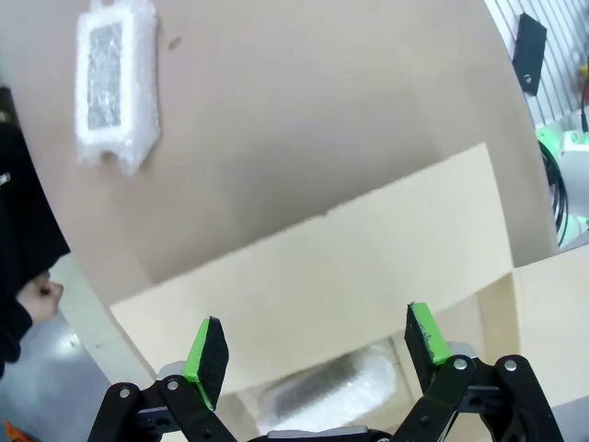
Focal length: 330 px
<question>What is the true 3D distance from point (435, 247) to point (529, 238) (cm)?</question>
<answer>Somewhere around 23.1 cm.</answer>
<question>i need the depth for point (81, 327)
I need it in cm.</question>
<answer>Close to 139.7 cm.</answer>
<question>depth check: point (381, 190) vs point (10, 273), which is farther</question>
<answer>Point (10, 273) is farther.</answer>
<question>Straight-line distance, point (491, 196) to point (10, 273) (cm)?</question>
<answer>Best guess: 62.5 cm.</answer>
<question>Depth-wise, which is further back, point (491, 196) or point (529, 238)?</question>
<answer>Point (529, 238), by depth.</answer>
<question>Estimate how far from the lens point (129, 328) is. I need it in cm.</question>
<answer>Its depth is about 25.8 cm.</answer>
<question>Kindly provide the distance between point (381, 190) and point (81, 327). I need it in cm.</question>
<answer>My estimate is 172.2 cm.</answer>
